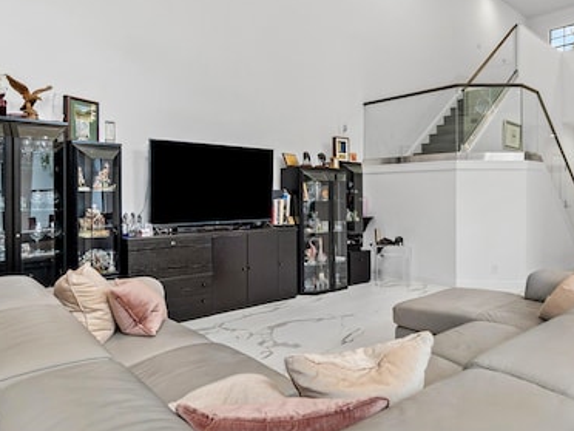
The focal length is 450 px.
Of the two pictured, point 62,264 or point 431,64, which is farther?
point 431,64

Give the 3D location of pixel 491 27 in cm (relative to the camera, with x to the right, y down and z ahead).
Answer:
(458, -422, 957)

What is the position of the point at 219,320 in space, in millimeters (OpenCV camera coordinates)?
(-651, 1027, 4646)

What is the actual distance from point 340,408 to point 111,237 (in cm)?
367

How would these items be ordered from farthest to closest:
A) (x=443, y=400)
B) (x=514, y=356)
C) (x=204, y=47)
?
1. (x=204, y=47)
2. (x=514, y=356)
3. (x=443, y=400)

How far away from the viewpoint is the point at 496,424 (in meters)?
0.96

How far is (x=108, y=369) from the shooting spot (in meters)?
1.28

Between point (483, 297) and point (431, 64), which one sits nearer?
point (483, 297)

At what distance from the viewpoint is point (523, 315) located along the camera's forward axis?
2848 mm

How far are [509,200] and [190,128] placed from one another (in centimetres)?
419

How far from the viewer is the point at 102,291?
8.60ft

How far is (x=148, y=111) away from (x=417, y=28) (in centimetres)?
531

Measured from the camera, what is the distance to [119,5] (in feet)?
14.7

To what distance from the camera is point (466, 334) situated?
8.31ft

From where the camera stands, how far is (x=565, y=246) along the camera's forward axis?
22.0 feet

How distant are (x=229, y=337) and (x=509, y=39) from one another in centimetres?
718

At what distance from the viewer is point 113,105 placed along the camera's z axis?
4.52 meters

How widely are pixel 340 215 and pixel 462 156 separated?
1815 millimetres

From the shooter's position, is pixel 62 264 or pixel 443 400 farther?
pixel 62 264

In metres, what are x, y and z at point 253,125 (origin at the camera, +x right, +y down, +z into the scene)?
(-0.40, -1.12, 5.58)

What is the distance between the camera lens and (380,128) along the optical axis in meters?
6.85

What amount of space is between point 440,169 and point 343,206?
56.8 inches

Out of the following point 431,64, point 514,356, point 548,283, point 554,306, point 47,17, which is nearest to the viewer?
point 514,356
